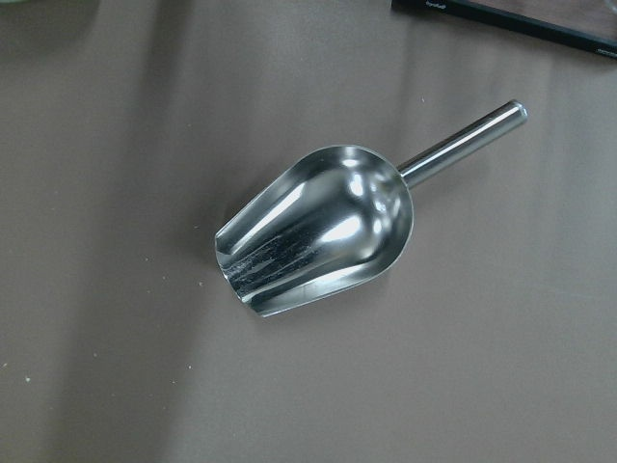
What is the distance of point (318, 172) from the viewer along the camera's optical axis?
32.5 cm

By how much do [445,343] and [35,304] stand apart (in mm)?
314

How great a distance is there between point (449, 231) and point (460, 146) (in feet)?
0.252

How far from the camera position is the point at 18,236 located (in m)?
0.330

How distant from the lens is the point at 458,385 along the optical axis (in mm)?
352

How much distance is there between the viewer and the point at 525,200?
0.358m

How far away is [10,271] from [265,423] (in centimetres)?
22.3

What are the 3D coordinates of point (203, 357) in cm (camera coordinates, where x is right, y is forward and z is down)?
(-8.1, 33.9, 9.7)

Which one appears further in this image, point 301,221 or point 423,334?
point 423,334

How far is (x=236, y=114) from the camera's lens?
34.4 centimetres

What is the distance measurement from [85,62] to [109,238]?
0.442 ft

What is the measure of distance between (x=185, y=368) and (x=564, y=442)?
30.7cm

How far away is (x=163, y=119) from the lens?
34.0 centimetres

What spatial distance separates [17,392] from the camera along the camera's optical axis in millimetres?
329

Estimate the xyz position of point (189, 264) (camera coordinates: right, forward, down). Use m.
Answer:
(-0.092, 0.339, 0.026)

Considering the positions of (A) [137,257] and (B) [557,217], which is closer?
(A) [137,257]

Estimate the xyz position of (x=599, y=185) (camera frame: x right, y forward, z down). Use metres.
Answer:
(0.236, 0.363, -0.036)

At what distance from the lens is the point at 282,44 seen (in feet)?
1.138

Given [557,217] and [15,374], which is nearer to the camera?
[15,374]

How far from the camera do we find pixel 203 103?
0.342m

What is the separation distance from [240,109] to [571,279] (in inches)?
11.68
